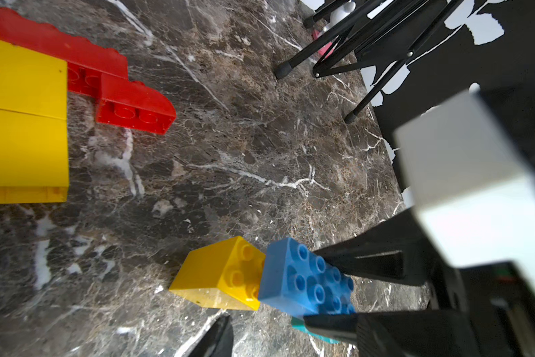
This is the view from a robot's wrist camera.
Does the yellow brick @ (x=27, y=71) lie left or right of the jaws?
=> Left
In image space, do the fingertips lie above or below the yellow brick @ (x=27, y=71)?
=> Below
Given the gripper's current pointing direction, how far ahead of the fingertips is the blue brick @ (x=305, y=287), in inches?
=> 0.9 inches
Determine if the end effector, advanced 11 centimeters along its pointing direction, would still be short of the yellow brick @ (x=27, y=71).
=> No
